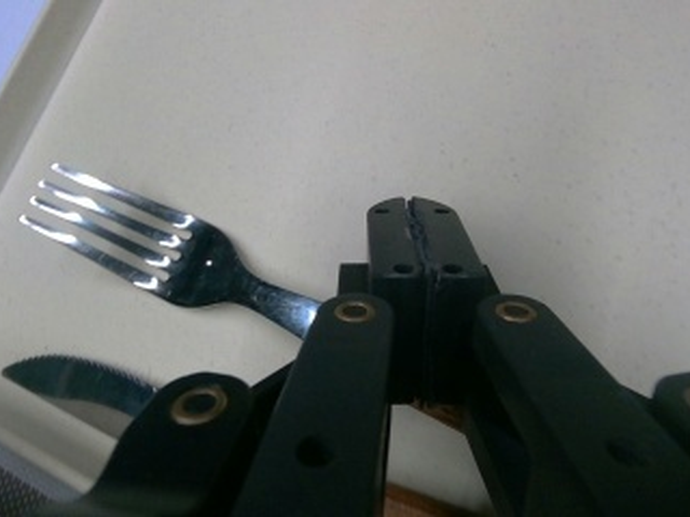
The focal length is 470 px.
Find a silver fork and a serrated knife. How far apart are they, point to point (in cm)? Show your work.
Silver fork: pixel (201, 276), depth ≈ 12.6 cm
Serrated knife: pixel (89, 388), depth ≈ 12.6 cm
Offset across the image ≈ 4.3 cm
Depth offset = 12.6 - 12.6 = 0.0 cm
Distance = sqrt(offset across the image^2 + depth offset^2) = sqrt(4.3^2 + 0.0^2) = 4.3 cm
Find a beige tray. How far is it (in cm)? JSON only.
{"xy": [617, 130], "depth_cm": 10.4}
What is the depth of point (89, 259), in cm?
14.2
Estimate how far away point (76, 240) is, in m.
0.146
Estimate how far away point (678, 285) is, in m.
0.092
